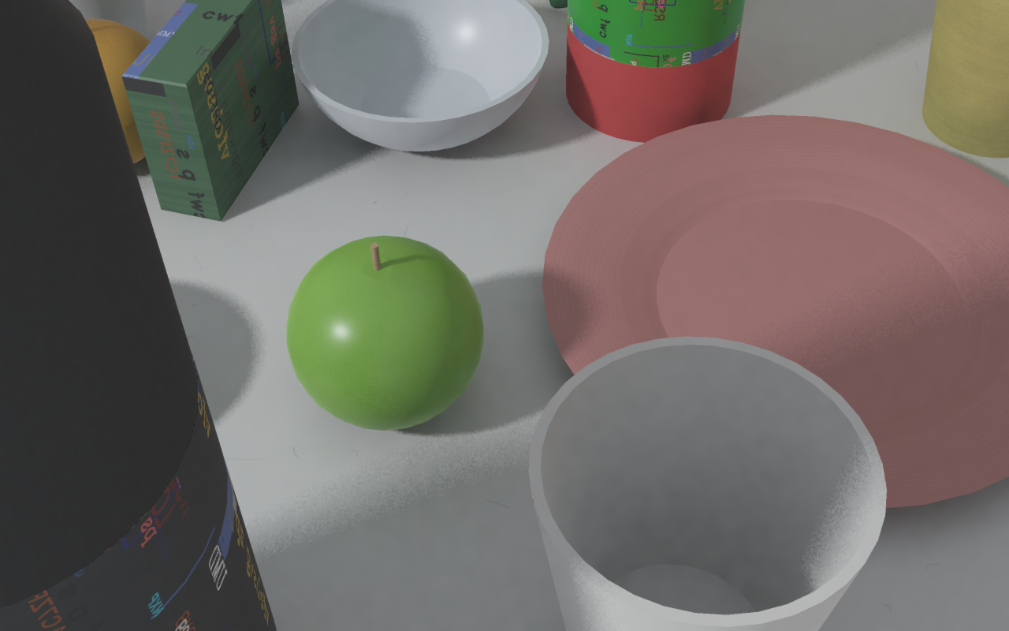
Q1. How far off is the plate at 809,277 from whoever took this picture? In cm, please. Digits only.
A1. 47.8

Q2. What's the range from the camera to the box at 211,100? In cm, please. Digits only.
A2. 48.3

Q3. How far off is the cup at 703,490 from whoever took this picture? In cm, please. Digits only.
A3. 36.9

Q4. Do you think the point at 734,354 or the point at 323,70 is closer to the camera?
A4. point at 734,354

